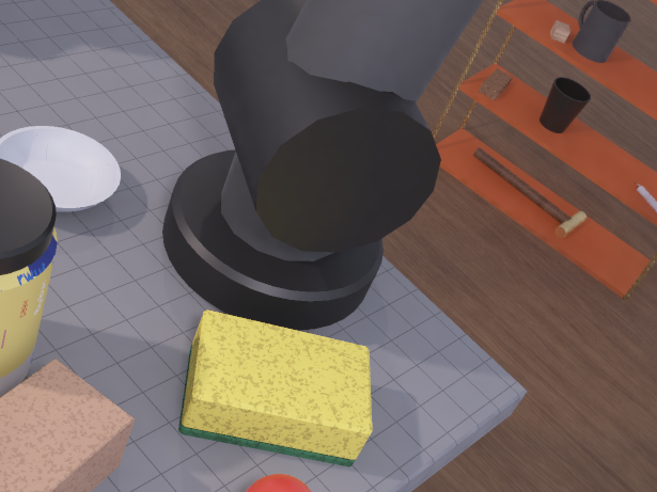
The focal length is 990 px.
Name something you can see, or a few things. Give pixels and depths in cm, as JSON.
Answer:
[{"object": "bowl", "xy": [63, 164], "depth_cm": 65.9}, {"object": "box", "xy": [26, 451], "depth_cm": 45.3}, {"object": "sponge", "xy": [277, 390], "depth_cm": 53.7}]

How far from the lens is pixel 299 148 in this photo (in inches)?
20.75

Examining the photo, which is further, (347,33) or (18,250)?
(347,33)

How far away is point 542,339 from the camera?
1931 millimetres

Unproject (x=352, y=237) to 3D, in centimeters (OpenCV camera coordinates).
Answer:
(1.4, -0.5, 58.9)

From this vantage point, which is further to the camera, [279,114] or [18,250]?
[279,114]

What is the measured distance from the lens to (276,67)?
0.555 meters

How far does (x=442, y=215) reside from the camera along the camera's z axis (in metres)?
2.128

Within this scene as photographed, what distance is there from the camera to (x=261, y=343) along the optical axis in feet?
1.832

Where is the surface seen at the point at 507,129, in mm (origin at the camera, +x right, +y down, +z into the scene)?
(458, -297, 2496)

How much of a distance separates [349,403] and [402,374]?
0.087 m

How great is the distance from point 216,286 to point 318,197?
0.092 meters

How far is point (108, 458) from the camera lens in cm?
48.7

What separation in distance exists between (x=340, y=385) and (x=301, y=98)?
16.1cm

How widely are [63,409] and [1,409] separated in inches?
1.09

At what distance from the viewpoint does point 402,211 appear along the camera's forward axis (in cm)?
58.5

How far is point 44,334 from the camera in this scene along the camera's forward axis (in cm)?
55.8
